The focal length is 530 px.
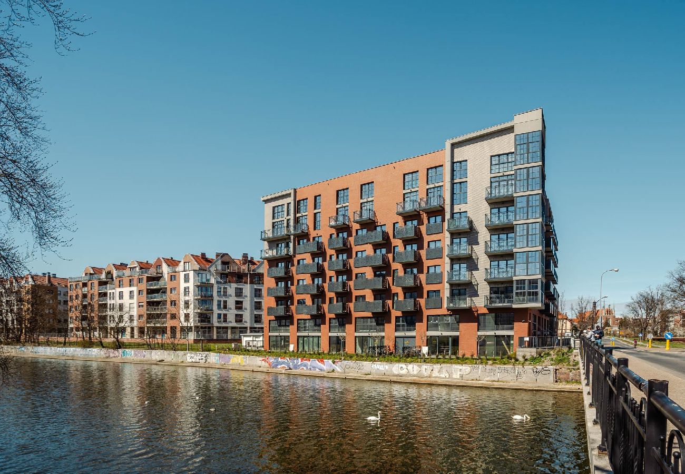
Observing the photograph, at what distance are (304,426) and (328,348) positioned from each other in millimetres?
46725

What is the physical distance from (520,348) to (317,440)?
34690mm

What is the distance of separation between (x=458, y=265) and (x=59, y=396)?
43.1 metres

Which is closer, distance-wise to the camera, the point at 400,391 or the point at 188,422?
the point at 188,422

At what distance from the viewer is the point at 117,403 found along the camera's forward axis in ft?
128

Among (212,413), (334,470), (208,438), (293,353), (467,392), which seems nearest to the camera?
(334,470)

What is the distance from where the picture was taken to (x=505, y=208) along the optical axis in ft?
200

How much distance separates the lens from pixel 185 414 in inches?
1335

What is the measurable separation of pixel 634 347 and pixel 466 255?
1221 inches

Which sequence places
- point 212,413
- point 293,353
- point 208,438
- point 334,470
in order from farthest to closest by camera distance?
point 293,353
point 212,413
point 208,438
point 334,470

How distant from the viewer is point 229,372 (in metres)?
62.7

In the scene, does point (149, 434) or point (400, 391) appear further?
point (400, 391)

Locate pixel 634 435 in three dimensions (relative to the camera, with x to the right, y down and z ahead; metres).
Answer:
(3.32, 2.27, 6.07)

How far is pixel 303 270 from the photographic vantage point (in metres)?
79.0

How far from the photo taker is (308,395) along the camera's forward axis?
41.7 metres

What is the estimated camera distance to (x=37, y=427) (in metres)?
30.5

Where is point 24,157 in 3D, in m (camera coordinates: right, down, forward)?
(-8.36, -2.08, 14.01)

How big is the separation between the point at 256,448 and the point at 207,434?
4378mm

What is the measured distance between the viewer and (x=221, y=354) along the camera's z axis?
68.8m

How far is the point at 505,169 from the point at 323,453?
150 ft

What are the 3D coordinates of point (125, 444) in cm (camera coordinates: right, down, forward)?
(-1066, 1020, 2620)

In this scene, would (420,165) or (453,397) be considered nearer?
(453,397)

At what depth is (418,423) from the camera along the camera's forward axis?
29797 millimetres
